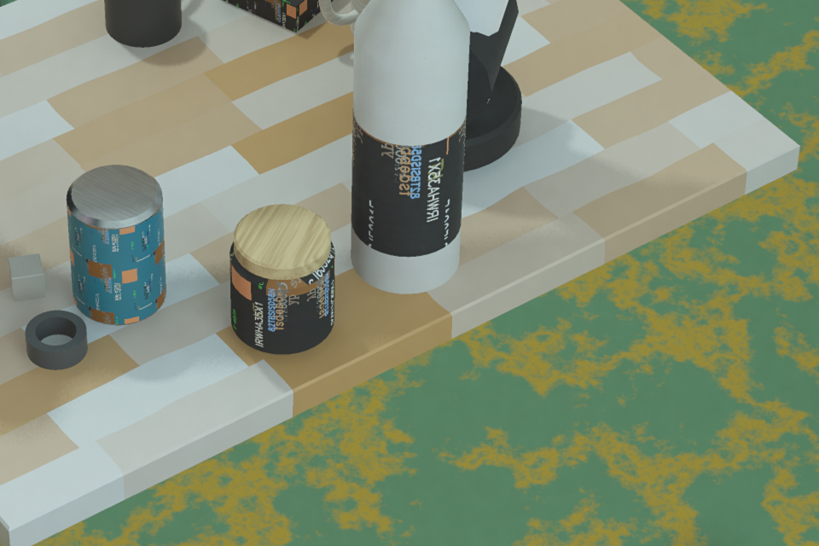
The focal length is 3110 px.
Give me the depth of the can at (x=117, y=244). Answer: Close to 2.38 m.
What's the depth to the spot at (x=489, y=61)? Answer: It's about 2.52 m away.
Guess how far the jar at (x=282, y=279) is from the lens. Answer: Roughly 2.37 m from the viewpoint.
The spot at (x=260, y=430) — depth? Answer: Close to 2.40 m.
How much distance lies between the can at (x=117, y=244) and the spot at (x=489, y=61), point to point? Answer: About 0.35 m, straight-line.
